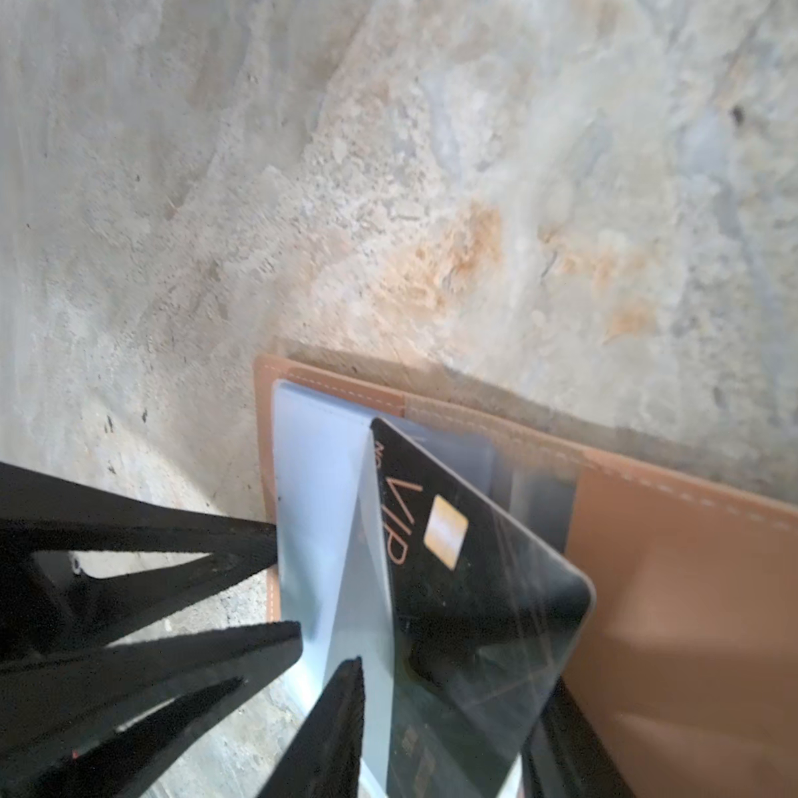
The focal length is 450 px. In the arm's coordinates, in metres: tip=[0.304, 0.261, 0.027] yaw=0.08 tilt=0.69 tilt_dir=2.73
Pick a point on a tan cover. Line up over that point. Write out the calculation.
Tan cover: pixel (795, 623)
Where the gripper would land: (447, 679)
Offset right in the image ≈ 0.056 m
Offset up in the image ≈ 0.026 m
Image right, in the arm's axes = (cos(yaw), sin(yaw)) = (cos(0.08), sin(0.08)) = (0.997, 0.080)
Image up, in the arm's axes = (-sin(yaw), cos(yaw)) = (-0.080, 0.997)
Move = offset right × image right + offset up × image up = 0.056 × (0.997, 0.080) + 0.026 × (-0.080, 0.997) = (0.054, 0.030) m
New position = tip + move = (0.304, 0.261) + (0.054, 0.030) = (0.358, 0.291) m
Distance to move = √(0.054² + 0.030²) = 0.062 m
Lined up already (within 0.02 m)? 0.062 ≥ 0.02, so no
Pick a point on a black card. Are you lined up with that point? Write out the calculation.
Black card: pixel (482, 606)
Where the gripper would land: (447, 679)
Offset right in the image ≈ 0.011 m
Offset up in the image ≈ 0.021 m
Image right, in the arm's axes = (cos(yaw), sin(yaw)) = (cos(0.08), sin(0.08)) = (0.997, 0.080)
Image up, in the arm's axes = (-sin(yaw), cos(yaw)) = (-0.080, 0.997)
Move = offset right × image right + offset up × image up = 0.011 × (0.997, 0.080) + 0.021 × (-0.080, 0.997) = (0.009, 0.022) m
New position = tip + move = (0.304, 0.261) + (0.009, 0.022) = (0.313, 0.283) m
Distance to move = √(0.009² + 0.022²) = 0.024 m
Lined up (within 0.02 m)? 0.024 ≥ 0.02, so no
